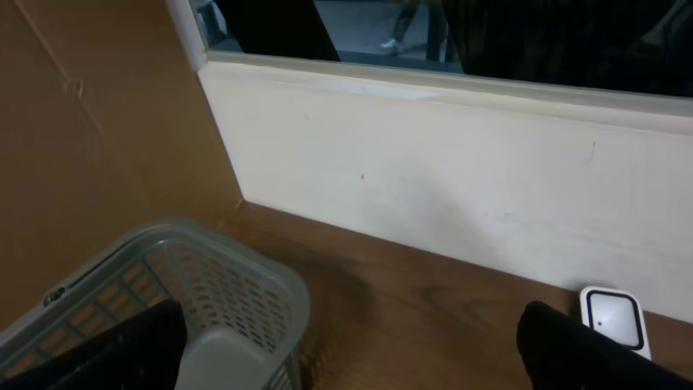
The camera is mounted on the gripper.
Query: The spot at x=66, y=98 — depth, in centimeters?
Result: 50.0 centimetres
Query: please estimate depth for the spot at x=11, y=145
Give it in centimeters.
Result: 45.7 centimetres
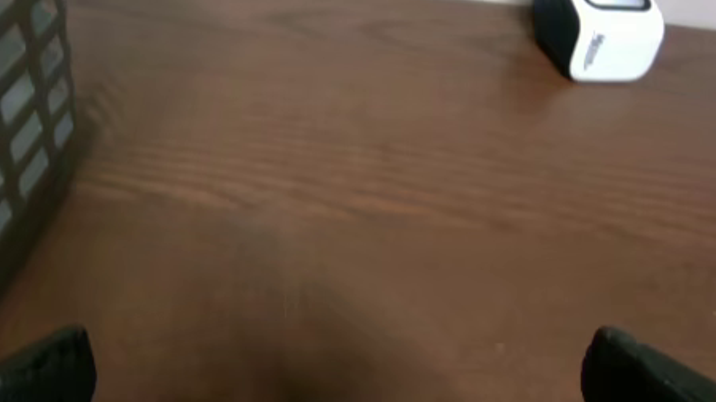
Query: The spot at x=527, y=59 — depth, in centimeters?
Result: 50.8 centimetres
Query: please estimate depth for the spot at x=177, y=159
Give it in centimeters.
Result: 34.0 centimetres
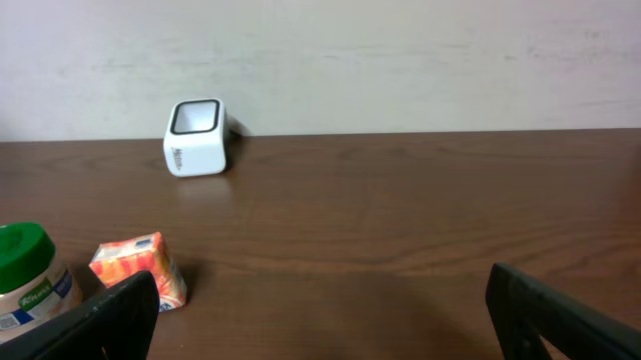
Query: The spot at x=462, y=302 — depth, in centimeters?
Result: 28.5 centimetres
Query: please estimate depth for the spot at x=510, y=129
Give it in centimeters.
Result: 59.4 centimetres
